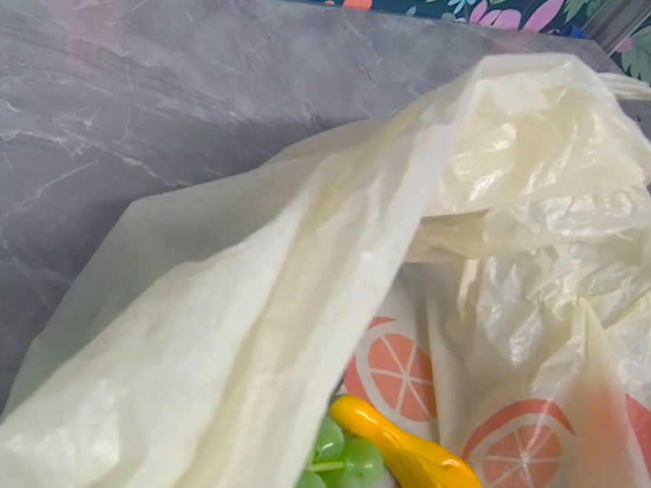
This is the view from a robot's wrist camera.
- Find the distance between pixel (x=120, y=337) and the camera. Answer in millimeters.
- 82 millimetres
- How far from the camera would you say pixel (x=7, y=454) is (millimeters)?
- 68 millimetres
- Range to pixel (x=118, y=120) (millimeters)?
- 307 millimetres
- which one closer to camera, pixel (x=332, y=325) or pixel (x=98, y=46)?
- pixel (x=332, y=325)
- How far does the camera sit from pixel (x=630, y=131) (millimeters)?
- 252 millimetres
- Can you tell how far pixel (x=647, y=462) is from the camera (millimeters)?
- 241 millimetres
